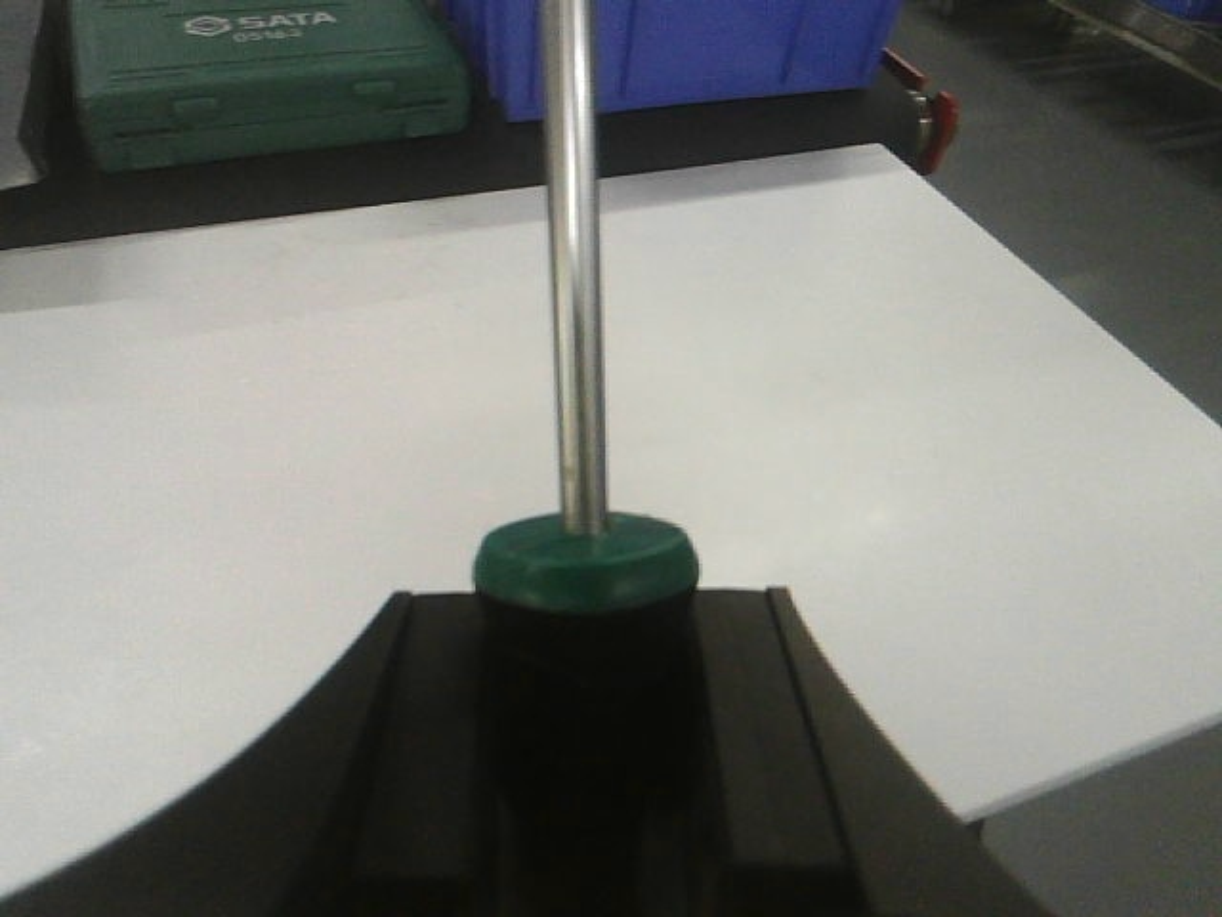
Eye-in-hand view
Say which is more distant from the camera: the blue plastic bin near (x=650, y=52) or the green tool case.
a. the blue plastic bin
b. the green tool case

a

